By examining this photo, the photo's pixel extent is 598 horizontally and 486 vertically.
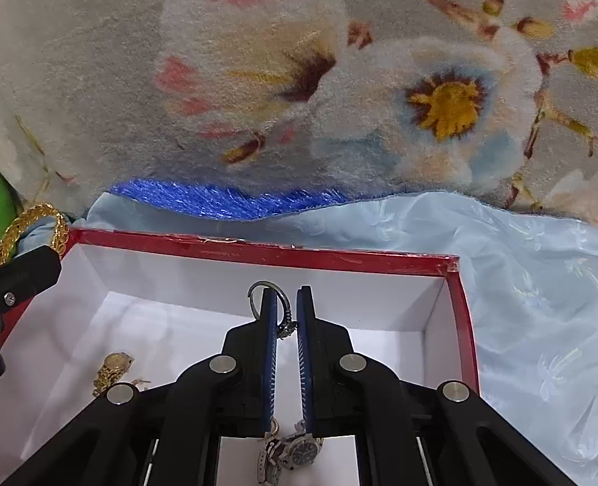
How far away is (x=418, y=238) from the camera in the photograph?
29.3 cm

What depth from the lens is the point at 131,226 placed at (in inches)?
13.38

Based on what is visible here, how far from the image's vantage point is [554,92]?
0.671ft

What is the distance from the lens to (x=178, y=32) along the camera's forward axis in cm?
21.8

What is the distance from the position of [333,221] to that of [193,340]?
0.529 ft

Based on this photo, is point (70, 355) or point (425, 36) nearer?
point (425, 36)

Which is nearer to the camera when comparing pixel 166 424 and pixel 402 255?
pixel 166 424

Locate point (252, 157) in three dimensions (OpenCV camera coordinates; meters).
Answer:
(-0.046, -0.085, 0.320)

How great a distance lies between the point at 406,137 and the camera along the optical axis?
275 mm

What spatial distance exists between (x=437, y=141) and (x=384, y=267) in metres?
0.139

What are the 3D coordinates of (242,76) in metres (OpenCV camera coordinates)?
(-0.046, -0.138, 0.249)

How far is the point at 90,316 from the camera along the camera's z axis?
0.285m

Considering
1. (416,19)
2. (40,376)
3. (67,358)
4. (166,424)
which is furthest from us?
(67,358)

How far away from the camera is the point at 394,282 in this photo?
21.8 cm

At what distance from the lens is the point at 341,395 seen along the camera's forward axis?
0.075 meters

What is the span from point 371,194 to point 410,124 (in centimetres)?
9.1

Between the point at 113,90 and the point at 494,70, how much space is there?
35.0cm

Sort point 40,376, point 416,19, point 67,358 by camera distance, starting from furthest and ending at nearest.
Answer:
1. point 67,358
2. point 40,376
3. point 416,19

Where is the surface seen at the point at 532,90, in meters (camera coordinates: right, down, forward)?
(0.203, -0.125, 0.210)

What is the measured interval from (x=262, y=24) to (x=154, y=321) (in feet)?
0.900

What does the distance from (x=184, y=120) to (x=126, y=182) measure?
0.135 meters

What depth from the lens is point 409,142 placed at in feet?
0.914
